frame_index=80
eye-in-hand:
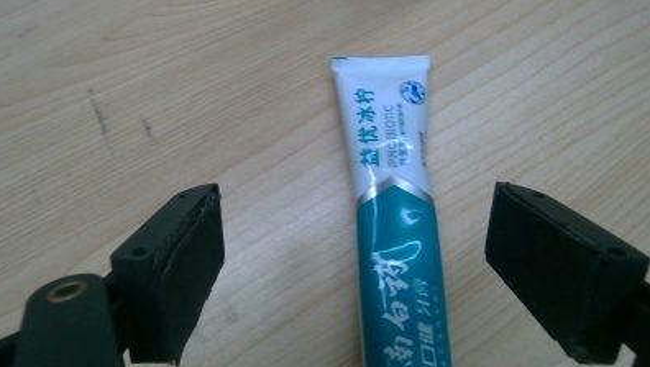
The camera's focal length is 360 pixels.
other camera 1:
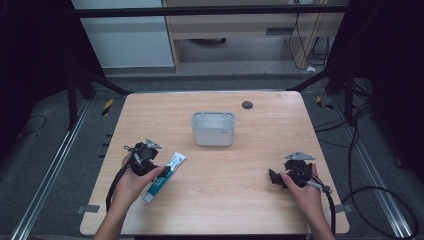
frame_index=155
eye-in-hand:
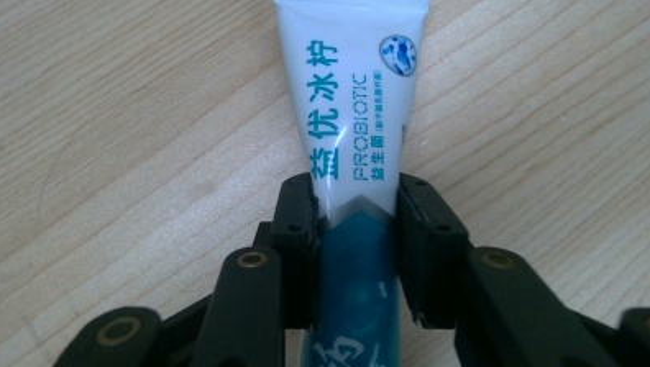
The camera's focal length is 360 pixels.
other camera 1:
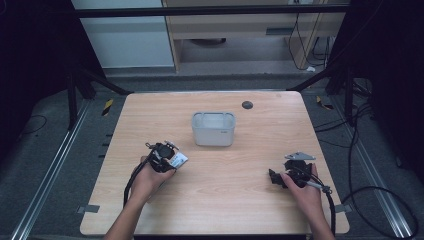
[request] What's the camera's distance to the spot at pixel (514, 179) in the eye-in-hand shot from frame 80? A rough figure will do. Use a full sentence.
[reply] The picture puts the spot at pixel (514, 179) in the eye-in-hand shot from frame 80 at a depth of 162 mm.
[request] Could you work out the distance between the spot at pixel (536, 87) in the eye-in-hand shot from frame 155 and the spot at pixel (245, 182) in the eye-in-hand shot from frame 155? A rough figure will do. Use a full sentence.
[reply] The actual distance between the spot at pixel (536, 87) in the eye-in-hand shot from frame 155 and the spot at pixel (245, 182) in the eye-in-hand shot from frame 155 is close to 97 mm.
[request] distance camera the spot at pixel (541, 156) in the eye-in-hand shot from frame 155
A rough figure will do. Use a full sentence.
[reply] The spot at pixel (541, 156) in the eye-in-hand shot from frame 155 has a depth from the camera of 113 mm.
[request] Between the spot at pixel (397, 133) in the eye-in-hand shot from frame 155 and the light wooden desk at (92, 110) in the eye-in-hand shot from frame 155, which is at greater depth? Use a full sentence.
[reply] Of the two, the spot at pixel (397, 133) in the eye-in-hand shot from frame 155 and the light wooden desk at (92, 110) in the eye-in-hand shot from frame 155, the farther is the light wooden desk at (92, 110) in the eye-in-hand shot from frame 155.
